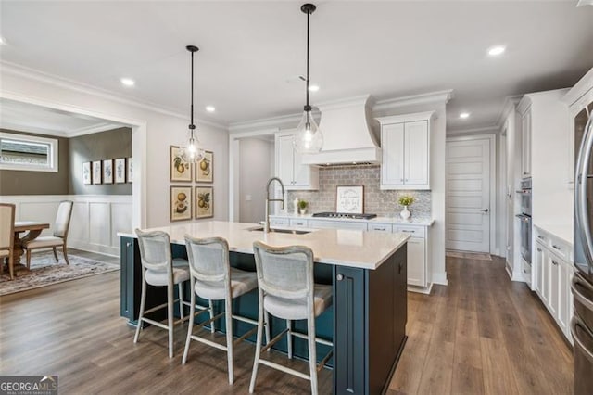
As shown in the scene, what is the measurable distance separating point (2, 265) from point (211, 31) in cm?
474

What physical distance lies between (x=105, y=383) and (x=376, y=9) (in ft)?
10.7

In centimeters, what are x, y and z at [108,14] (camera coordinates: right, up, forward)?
(-146, 142, 234)

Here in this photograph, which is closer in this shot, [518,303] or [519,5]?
[519,5]

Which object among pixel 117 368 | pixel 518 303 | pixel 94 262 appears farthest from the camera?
pixel 94 262

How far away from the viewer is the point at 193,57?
3.09 metres

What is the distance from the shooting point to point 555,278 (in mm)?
2779

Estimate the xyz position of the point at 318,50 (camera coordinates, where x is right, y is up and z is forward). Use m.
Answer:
(0.21, 1.42, 2.91)

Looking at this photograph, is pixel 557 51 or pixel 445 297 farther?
pixel 445 297

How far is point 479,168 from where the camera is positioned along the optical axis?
6.16m

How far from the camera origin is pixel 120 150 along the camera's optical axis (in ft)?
18.9

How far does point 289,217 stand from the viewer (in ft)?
15.8

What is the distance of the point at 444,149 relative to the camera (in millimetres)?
4195

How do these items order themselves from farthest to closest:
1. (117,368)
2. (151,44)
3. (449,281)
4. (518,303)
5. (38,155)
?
1. (38,155)
2. (449,281)
3. (518,303)
4. (151,44)
5. (117,368)

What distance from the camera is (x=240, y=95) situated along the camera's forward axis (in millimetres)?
4332

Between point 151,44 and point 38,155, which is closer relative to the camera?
point 151,44

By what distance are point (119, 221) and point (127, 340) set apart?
373 cm

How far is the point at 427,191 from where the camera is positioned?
4305 millimetres

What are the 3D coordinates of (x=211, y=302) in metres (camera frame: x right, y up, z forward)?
(-0.76, -0.94, 2.69)

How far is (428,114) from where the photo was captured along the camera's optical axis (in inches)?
157

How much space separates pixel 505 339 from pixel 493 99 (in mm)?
3322

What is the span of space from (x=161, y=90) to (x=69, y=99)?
109 centimetres

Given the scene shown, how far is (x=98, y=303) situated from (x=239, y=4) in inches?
136
